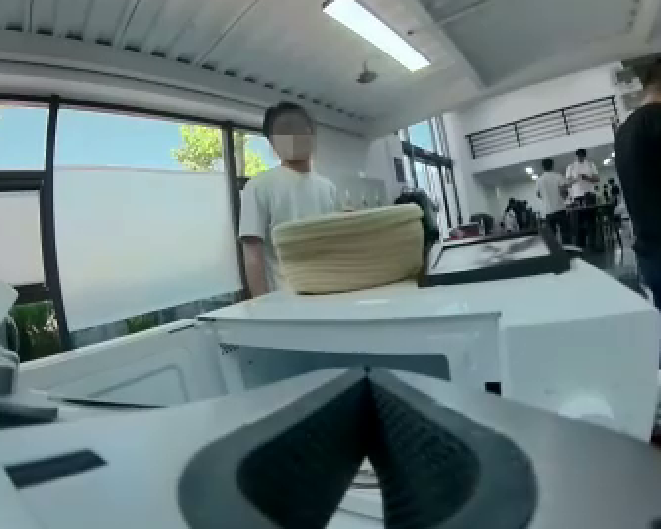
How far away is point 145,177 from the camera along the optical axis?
241.3 cm

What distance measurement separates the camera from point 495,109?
336.5 cm

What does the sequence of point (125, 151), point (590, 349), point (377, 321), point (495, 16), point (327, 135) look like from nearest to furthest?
point (590, 349) < point (377, 321) < point (495, 16) < point (125, 151) < point (327, 135)

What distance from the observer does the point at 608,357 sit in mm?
123

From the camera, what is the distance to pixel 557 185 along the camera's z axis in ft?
9.97

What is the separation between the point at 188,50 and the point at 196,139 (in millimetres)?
872

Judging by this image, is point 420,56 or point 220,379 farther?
point 420,56

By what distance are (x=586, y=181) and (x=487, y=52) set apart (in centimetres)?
206.4

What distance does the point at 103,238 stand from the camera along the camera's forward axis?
2177mm

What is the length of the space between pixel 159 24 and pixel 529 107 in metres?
4.25

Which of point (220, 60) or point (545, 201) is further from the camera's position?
point (545, 201)

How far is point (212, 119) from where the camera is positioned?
9.292 ft

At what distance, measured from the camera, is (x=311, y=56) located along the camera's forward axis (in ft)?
7.93

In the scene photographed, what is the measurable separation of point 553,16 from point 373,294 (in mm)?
3165

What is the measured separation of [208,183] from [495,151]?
363.8 centimetres

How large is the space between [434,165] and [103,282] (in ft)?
13.32

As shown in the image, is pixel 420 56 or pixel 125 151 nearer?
pixel 420 56

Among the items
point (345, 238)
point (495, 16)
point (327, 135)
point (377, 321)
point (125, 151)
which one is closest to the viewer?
point (377, 321)

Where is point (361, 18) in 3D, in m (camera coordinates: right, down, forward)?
(0.152, -1.544, 1.503)

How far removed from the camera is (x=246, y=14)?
5.777 feet

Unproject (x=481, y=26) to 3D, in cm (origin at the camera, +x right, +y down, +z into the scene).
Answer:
(128.0, -206.3, 189.0)

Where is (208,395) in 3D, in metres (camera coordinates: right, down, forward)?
(-0.148, 0.159, 0.347)

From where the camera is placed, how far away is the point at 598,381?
12.8cm
